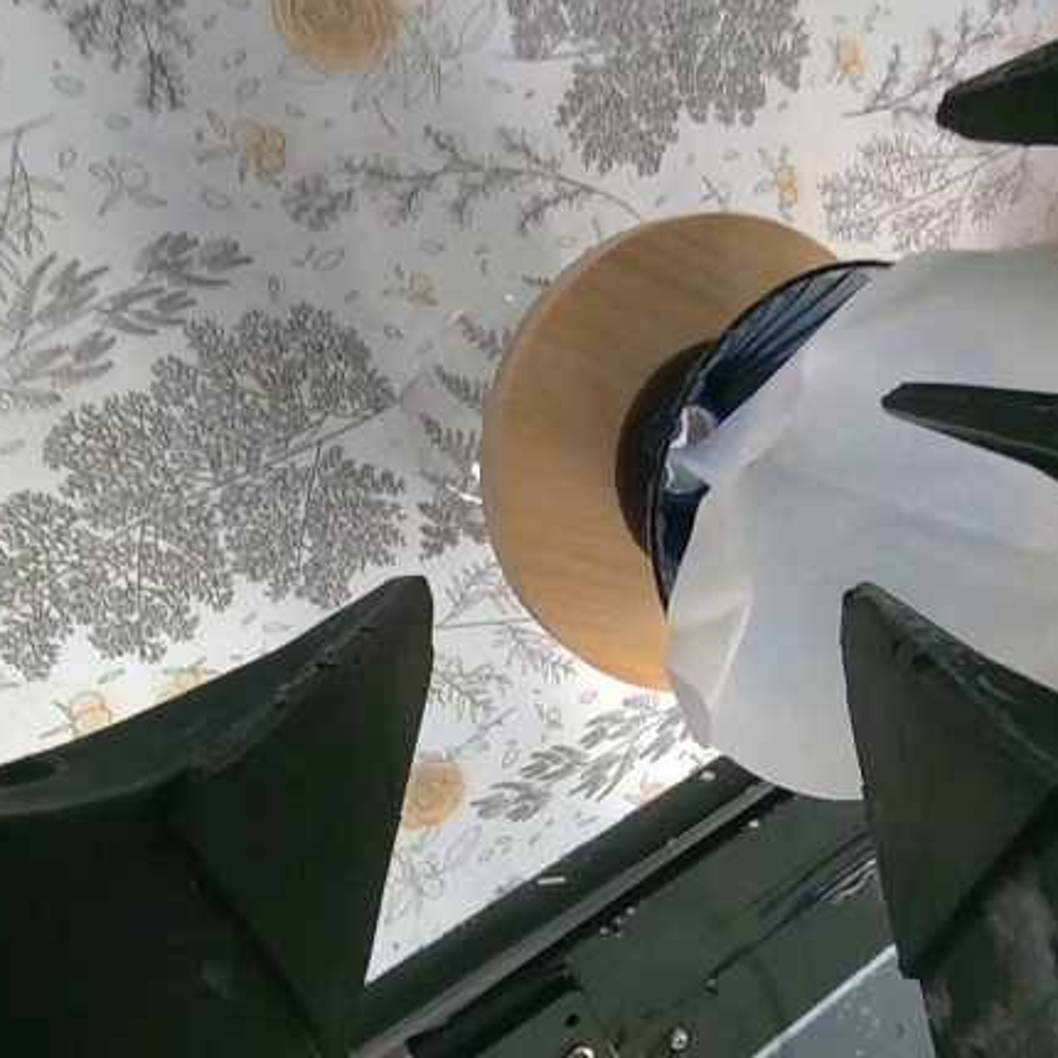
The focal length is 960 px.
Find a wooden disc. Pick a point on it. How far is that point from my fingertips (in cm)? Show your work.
Where the fingertips would meet: at (630, 601), depth ≈ 14.9 cm
Wooden disc: at (665, 284), depth ≈ 22.3 cm
Ahead = object depth − fingertip depth = 22.3 − 14.9 = 7.4 cm
Right of the fingertips ≈ 0.7 cm
Down from the fingertips ≈ -6.4 cm
Total distance = √(ahead² + right² + down²) = √(7.4² + 0.7² + (-6.4)²) = 9.8 cm
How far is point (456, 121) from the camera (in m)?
0.337
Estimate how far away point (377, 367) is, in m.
0.338
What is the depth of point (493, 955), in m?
0.409
